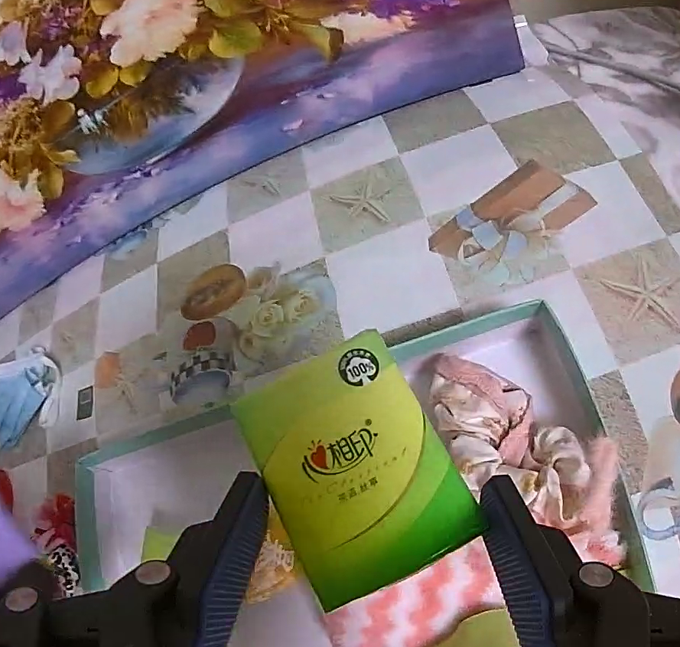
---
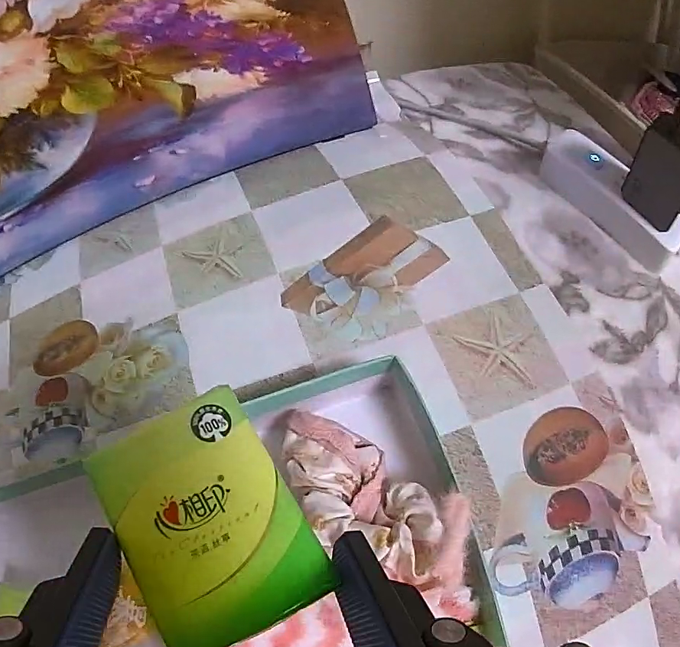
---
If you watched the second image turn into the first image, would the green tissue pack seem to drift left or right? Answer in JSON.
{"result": "right"}
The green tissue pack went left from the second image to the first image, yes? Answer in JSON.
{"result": "no"}
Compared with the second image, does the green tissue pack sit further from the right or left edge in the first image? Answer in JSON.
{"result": "left"}
